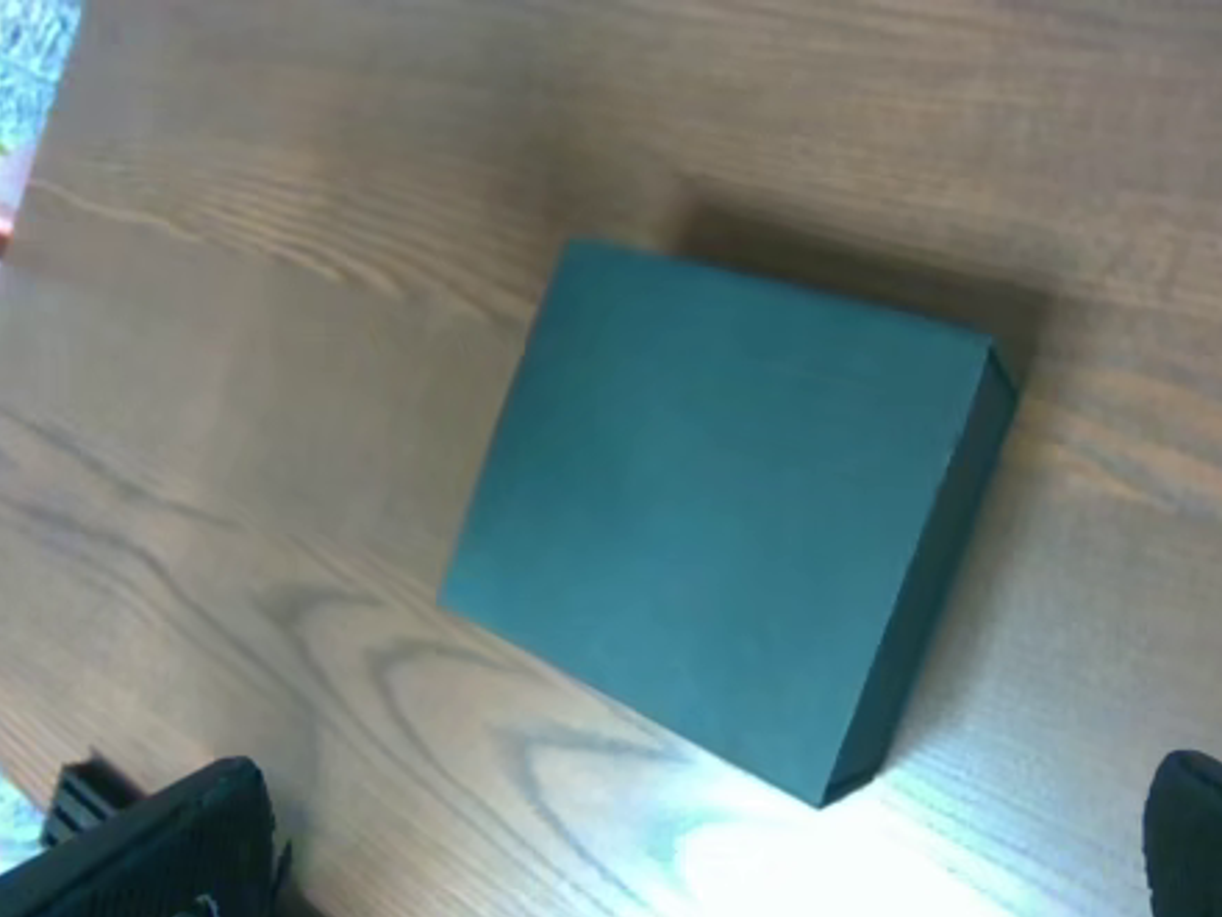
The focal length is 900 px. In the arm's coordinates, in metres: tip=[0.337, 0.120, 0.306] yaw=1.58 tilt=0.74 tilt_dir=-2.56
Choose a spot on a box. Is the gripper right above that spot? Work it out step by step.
Box: at (723, 504)
Going straight down, the gripper lands at: (1037, 699)
Offset right in the image ≈ -0.104 m
Offset up in the image ≈ 0.077 m
Image right, in the arm's axes = (cos(yaw), sin(yaw)) = (cos(1.58), sin(1.58)) = (-0.009, 1.000)
Image up, in the arm's axes = (-sin(yaw), cos(yaw)) = (-1.000, -0.009)
Move = offset right · image right + offset up · image up = -0.104 · (-0.009, 1.000) + 0.077 · (-1.000, -0.009) = (-0.076, -0.105) m
Target = tip + move = (0.337, 0.120) + (-0.076, -0.105) = (0.261, 0.015) m
Length of the move = √((-0.076)² + (-0.105)²) = 0.130 m
Lined up (within 0.02 m)? 0.130 ≥ 0.02, so no
